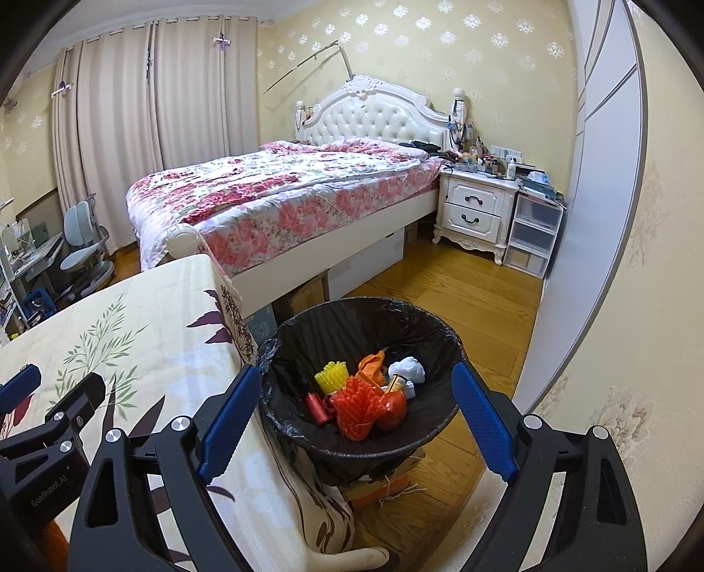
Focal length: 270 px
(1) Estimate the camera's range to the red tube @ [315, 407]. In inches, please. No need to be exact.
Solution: About 14 inches.
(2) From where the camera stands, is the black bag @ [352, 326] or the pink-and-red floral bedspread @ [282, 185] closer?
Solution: The black bag.
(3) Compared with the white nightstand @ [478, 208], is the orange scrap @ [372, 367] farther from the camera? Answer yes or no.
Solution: No.
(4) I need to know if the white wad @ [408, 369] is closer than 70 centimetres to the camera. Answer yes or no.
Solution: Yes.
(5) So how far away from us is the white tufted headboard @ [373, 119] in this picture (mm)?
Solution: About 2039 millimetres.
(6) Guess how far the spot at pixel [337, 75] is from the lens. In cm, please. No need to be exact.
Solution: About 207 centimetres.
